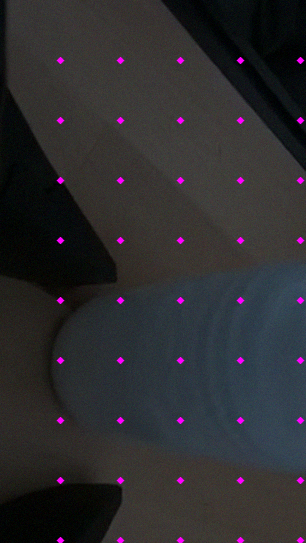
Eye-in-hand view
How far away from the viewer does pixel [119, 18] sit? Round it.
It's roughly 12 cm from the lens.
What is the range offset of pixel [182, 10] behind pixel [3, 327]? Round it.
Just about 4 cm.
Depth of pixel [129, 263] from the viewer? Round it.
It's 11 cm away.
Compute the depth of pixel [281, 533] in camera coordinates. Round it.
Estimated at 12 cm.
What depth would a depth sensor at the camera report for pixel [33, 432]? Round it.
Looks like 9 cm.
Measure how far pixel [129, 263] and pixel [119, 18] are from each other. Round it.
Estimated: 6 cm.
